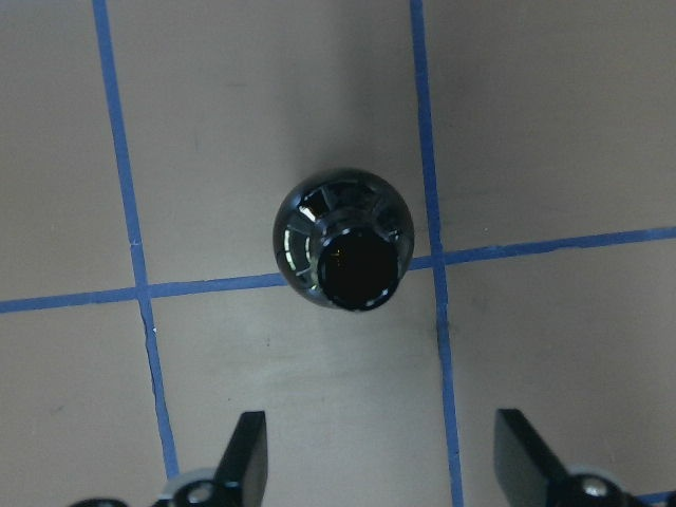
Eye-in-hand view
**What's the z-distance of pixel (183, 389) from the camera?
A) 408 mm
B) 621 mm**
A

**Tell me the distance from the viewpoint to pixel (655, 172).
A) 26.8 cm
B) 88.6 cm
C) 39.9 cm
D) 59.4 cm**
C

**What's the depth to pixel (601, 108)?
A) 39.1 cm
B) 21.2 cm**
A

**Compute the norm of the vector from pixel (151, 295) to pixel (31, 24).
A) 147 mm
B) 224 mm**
B

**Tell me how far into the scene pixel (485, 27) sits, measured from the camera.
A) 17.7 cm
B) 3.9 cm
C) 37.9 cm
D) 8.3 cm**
C

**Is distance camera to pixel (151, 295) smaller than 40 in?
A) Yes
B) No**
A

